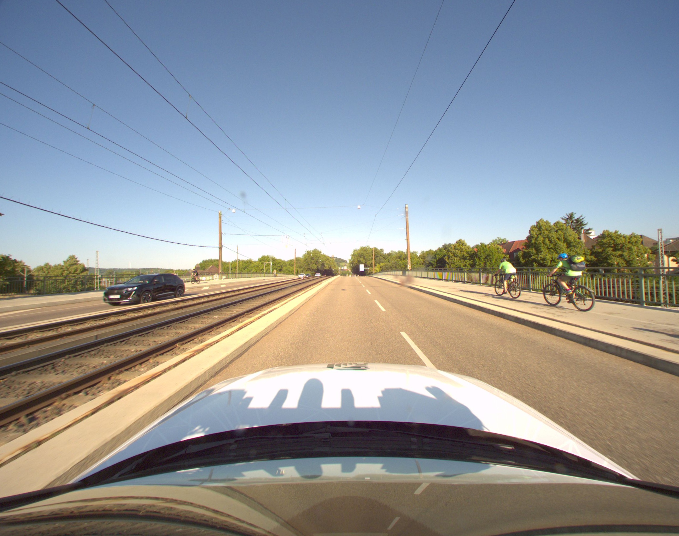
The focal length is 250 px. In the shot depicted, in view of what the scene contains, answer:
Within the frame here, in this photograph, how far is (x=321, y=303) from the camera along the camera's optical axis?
11.1 metres

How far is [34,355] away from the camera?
4.40 metres

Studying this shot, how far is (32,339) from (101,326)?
1149 millimetres

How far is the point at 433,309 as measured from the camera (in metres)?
9.04

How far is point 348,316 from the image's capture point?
313 inches

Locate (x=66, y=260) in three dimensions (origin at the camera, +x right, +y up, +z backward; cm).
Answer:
(-8517, 172, -7800)

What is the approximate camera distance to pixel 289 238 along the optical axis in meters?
41.5

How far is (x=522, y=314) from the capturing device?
698 cm

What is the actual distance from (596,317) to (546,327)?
5.51 ft

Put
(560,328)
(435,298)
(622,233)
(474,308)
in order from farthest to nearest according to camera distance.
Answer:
(622,233)
(435,298)
(474,308)
(560,328)

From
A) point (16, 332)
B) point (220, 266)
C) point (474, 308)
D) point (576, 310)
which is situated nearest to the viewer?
point (16, 332)

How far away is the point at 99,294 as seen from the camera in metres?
17.7

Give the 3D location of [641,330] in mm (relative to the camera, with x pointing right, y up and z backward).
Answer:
(5902, -1252, -5037)

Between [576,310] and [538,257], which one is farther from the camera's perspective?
[538,257]

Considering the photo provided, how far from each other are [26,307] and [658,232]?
69231mm

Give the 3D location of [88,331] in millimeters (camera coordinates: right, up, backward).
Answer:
(-6261, -1569, -6217)

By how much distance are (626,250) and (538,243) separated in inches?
562

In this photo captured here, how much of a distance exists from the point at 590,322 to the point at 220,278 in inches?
1686

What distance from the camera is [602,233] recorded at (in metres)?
54.8

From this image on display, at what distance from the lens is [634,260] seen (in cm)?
5024

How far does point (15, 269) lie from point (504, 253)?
269 ft

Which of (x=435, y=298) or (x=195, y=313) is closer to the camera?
(x=195, y=313)
